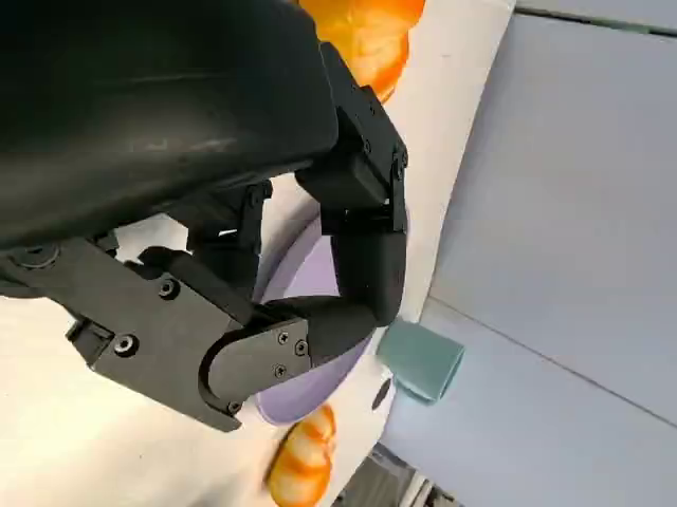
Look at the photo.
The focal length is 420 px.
The plate near column 287, row 396 or point column 650, row 359, farther from camera?

Point column 650, row 359

Report the depth value at the mug near column 421, row 360. Round it.

48 cm

Depth reading at point column 73, row 357? Round it.

18 cm

Which is nearer to the camera, would you say: point column 211, row 492 or point column 390, row 36?

Point column 390, row 36

From the camera, how far is point column 69, row 437? Round it.

19 cm

Tell me the distance from the viewpoint to point column 653, row 115. Round it.

39 cm

